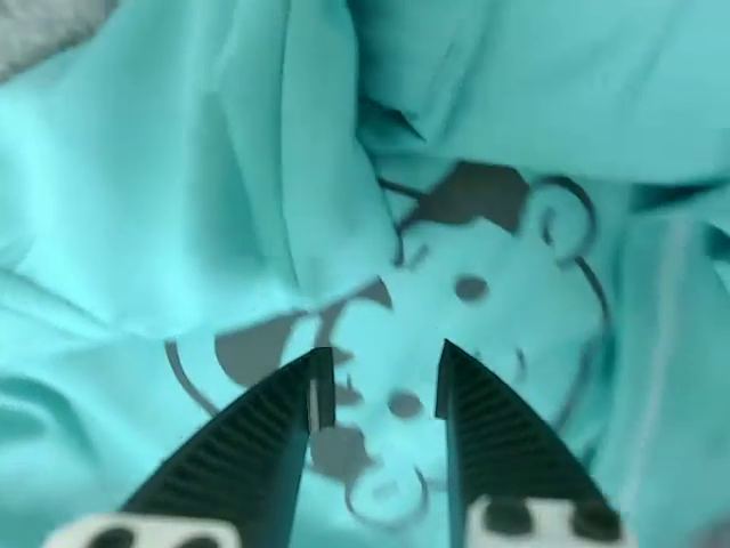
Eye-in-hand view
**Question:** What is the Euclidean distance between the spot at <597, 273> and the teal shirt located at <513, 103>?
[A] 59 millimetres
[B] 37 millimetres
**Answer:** [A]

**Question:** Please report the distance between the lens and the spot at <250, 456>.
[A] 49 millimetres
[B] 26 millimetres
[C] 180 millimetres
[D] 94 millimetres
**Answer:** [D]

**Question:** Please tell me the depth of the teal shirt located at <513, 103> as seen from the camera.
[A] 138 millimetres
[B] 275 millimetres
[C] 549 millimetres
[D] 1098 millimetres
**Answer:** [A]

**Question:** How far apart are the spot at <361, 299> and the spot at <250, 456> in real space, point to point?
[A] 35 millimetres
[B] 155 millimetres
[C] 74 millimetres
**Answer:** [C]

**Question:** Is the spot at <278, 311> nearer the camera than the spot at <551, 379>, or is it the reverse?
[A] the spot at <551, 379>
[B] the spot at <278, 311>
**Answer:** [B]

